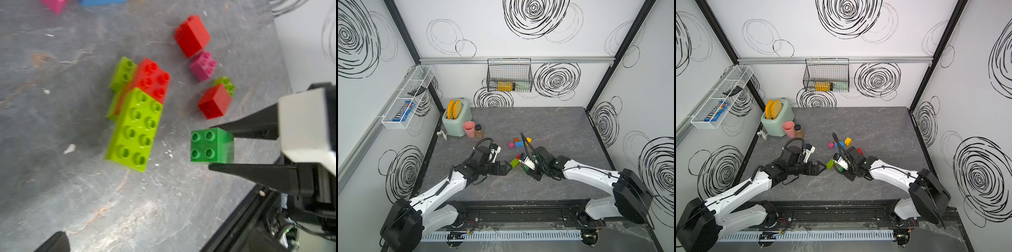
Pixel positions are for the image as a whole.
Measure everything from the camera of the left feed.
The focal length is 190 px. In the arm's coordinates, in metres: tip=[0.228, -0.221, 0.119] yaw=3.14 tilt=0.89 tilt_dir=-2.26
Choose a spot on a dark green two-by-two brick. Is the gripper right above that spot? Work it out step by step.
Dark green two-by-two brick: pixel (202, 144)
Spot straight below the gripper: (84, 207)
Offset right in the image ~ 0.091 m
Offset up in the image ~ 0.057 m
Image right, in the arm's axes = (cos(yaw), sin(yaw)) = (cos(3.14), sin(3.14)) = (-1.000, 0.002)
Image up, in the arm's axes = (-sin(yaw), cos(yaw)) = (-0.002, -1.000)
Move = offset right * image right + offset up * image up = 0.091 * (-1.000, 0.002) + 0.057 * (-0.002, -1.000) = (-0.091, -0.057) m
Target = tip + move = (0.228, -0.221) + (-0.091, -0.057) = (0.137, -0.278) m
Distance to move = sqrt((-0.091)**2 + (-0.057)**2) = 0.107 m
Lined up (within 0.02 m)? 0.107 >= 0.02, so no
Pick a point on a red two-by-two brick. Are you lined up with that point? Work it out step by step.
Red two-by-two brick: pixel (153, 81)
Spot straight below the gripper: (84, 207)
Offset right in the image ~ 0.038 m
Offset up in the image ~ 0.112 m
Image right, in the arm's axes = (cos(yaw), sin(yaw)) = (cos(3.14), sin(3.14)) = (-1.000, 0.002)
Image up, in the arm's axes = (-sin(yaw), cos(yaw)) = (-0.002, -1.000)
Move = offset right * image right + offset up * image up = 0.038 * (-1.000, 0.002) + 0.112 * (-0.002, -1.000) = (-0.038, -0.112) m
Target = tip + move = (0.228, -0.221) + (-0.038, -0.112) = (0.190, -0.333) m
Distance to move = sqrt((-0.038)**2 + (-0.112)**2) = 0.118 m
Lined up (within 0.02 m)? 0.118 >= 0.02, so no
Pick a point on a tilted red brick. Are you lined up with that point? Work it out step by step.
Tilted red brick: pixel (192, 35)
Spot straight below the gripper: (84, 207)
Offset right in the image ~ 0.126 m
Offset up in the image ~ 0.210 m
Image right, in the arm's axes = (cos(yaw), sin(yaw)) = (cos(3.14), sin(3.14)) = (-1.000, 0.002)
Image up, in the arm's axes = (-sin(yaw), cos(yaw)) = (-0.002, -1.000)
Move = offset right * image right + offset up * image up = 0.126 * (-1.000, 0.002) + 0.210 * (-0.002, -1.000) = (-0.126, -0.210) m
Target = tip + move = (0.228, -0.221) + (-0.126, -0.210) = (0.102, -0.431) m
Distance to move = sqrt((-0.126)**2 + (-0.210)**2) = 0.245 m
Lined up (within 0.02 m)? 0.245 >= 0.02, so no
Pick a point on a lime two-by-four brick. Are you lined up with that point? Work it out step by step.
Lime two-by-four brick: pixel (135, 128)
Spot straight below the gripper: (84, 207)
Offset right in the image ~ 0.019 m
Offset up in the image ~ 0.066 m
Image right, in the arm's axes = (cos(yaw), sin(yaw)) = (cos(3.14), sin(3.14)) = (-1.000, 0.002)
Image up, in the arm's axes = (-sin(yaw), cos(yaw)) = (-0.002, -1.000)
Move = offset right * image right + offset up * image up = 0.019 * (-1.000, 0.002) + 0.066 * (-0.002, -1.000) = (-0.019, -0.066) m
Target = tip + move = (0.228, -0.221) + (-0.019, -0.066) = (0.209, -0.287) m
Distance to move = sqrt((-0.019)**2 + (-0.066)**2) = 0.069 m
Lined up (within 0.02 m)? 0.069 >= 0.02, so no
